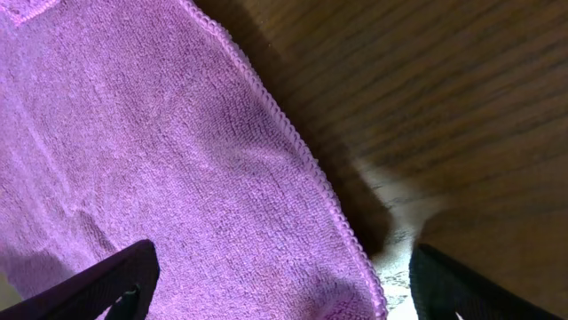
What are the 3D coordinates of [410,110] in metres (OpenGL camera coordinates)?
(0.040, 0.015, -0.089)

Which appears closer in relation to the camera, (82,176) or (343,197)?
(343,197)

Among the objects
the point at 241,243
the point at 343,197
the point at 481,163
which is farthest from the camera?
the point at 241,243

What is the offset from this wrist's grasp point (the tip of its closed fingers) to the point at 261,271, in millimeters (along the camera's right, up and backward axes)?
(-9, -16, -34)

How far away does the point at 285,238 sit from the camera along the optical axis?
0.12m

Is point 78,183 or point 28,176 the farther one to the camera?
point 28,176

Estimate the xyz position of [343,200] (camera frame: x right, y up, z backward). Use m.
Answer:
(0.023, -0.015, -0.105)

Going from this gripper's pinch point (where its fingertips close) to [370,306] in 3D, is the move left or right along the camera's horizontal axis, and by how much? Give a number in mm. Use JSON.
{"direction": "right", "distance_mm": 33}

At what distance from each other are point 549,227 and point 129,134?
0.17 m

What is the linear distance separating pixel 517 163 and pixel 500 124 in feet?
0.04

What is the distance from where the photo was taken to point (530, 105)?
0.07 meters

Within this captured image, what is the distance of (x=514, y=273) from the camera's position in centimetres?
8.6

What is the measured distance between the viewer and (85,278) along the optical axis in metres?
0.07

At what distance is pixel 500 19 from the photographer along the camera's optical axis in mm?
75

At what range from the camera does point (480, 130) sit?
3.21 inches

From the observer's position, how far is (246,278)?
5.27 inches

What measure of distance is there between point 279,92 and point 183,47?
0.05m

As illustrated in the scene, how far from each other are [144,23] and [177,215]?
92mm

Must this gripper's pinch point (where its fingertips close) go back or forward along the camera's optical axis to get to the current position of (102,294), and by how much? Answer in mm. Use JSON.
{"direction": "back", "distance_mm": 27}

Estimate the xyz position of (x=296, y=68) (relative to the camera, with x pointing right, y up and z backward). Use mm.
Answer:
(6, 32, -102)

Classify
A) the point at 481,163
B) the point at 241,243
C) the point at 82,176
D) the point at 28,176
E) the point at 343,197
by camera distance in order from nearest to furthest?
the point at 481,163, the point at 343,197, the point at 241,243, the point at 82,176, the point at 28,176

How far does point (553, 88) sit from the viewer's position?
7.3cm

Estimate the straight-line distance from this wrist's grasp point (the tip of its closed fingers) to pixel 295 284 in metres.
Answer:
0.03

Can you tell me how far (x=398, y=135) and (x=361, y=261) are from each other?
0.04 meters

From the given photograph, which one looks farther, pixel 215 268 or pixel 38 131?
pixel 38 131

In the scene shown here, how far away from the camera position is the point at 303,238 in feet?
0.38

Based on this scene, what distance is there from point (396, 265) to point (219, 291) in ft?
0.29
